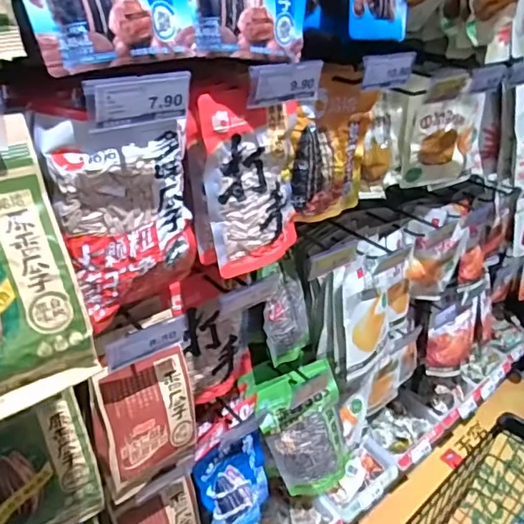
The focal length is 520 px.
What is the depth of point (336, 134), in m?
0.802
